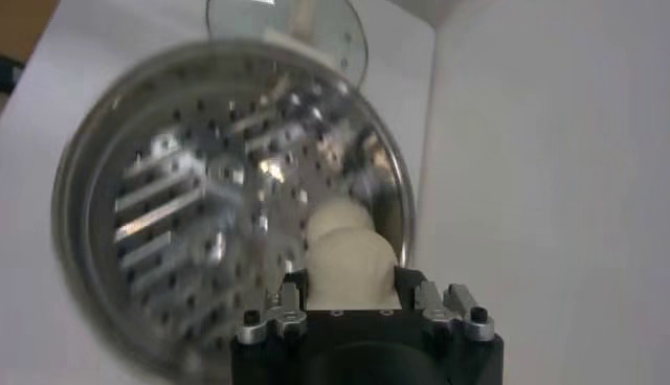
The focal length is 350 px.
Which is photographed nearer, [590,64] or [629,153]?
[629,153]

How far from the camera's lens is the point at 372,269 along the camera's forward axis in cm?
22.5

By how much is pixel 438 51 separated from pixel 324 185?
0.51 m

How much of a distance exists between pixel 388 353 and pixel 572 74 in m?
0.48

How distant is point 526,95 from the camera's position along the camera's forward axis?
1.656ft

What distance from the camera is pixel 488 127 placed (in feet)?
1.81

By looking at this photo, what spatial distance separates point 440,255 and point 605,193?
0.807ft

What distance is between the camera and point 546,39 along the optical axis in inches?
19.70

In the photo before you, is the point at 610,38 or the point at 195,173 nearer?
the point at 195,173

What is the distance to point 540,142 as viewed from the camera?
0.46 m

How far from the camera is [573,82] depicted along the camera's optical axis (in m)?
0.45

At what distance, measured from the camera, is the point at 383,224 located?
0.36 meters

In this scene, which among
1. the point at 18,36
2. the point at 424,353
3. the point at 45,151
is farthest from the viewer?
the point at 18,36

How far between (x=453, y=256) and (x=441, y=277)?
39mm

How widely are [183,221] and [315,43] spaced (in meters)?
0.42

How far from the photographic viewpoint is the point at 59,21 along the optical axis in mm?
452

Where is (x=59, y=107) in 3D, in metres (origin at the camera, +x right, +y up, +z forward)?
(-0.351, 0.115, 0.430)

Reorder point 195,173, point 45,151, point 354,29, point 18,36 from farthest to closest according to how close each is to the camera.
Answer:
point 18,36 → point 354,29 → point 45,151 → point 195,173

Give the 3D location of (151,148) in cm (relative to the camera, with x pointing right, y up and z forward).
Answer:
(-17.6, 4.8, 32.4)

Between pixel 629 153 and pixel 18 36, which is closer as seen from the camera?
pixel 629 153

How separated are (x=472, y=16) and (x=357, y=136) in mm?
482

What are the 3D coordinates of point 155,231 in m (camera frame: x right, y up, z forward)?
(-0.165, -0.030, 0.311)

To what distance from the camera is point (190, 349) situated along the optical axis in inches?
11.96
